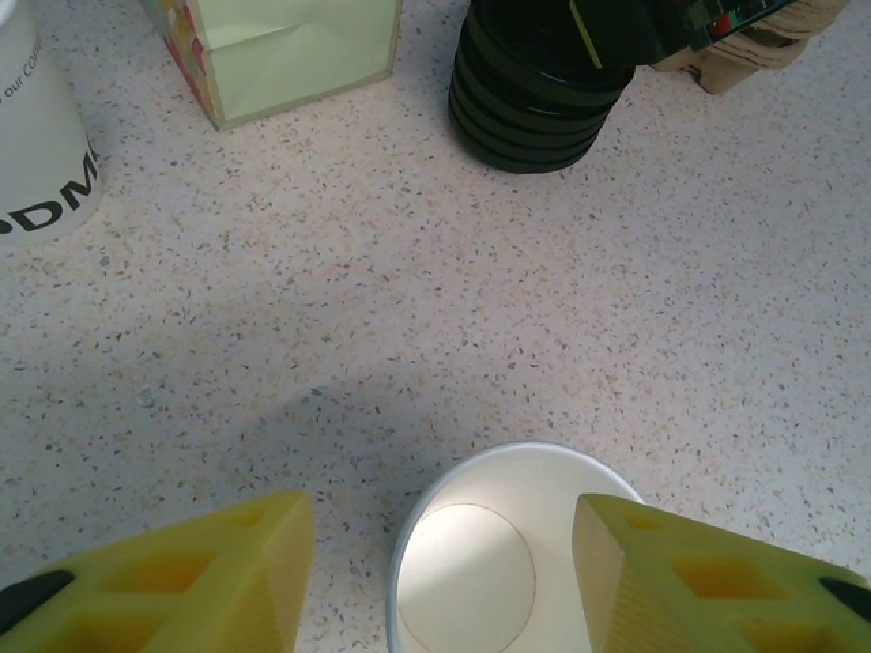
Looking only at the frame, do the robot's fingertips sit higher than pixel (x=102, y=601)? Yes.
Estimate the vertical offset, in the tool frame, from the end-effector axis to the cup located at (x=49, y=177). Go 3.0 cm up.
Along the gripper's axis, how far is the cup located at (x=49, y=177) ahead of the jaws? Looks like 14.7 cm.
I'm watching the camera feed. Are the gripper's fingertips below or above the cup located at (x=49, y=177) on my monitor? In the image, the gripper's fingertips are below the cup located at (x=49, y=177).
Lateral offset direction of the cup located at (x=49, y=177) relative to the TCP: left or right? Left, I think.
